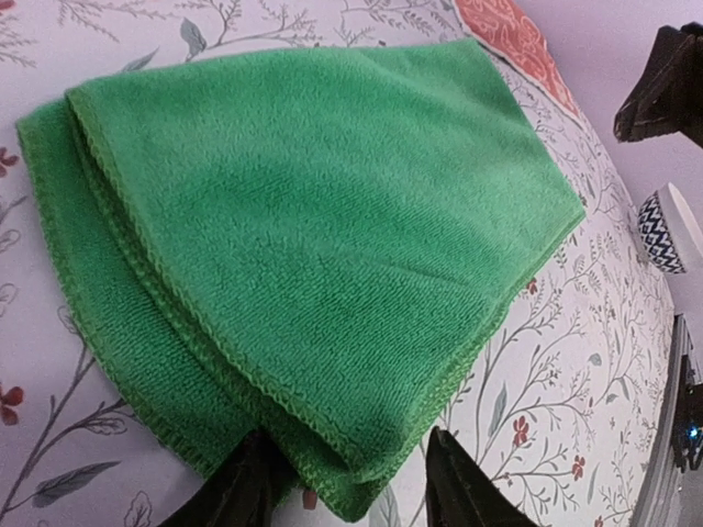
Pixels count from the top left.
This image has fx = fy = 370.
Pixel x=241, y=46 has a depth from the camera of 155 millimeters.
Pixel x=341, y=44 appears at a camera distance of 195 millimeters.
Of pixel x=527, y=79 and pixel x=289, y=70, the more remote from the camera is pixel x=527, y=79.
